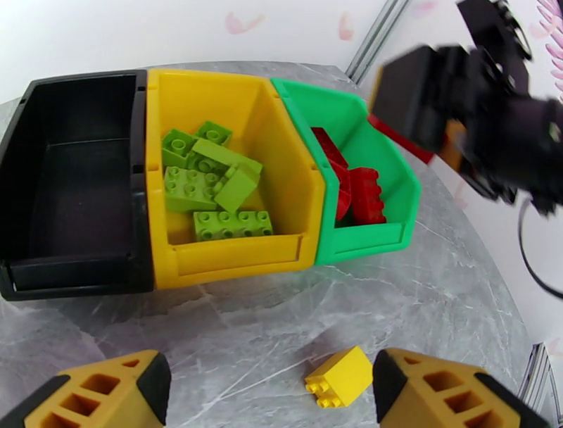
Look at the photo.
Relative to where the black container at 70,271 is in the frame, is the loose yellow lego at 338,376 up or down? down
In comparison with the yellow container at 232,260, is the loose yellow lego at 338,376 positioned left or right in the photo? right
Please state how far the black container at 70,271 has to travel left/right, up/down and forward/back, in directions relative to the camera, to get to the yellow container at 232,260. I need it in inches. 3.9 inches to the right, 0.2 inches up, 1.9 inches forward
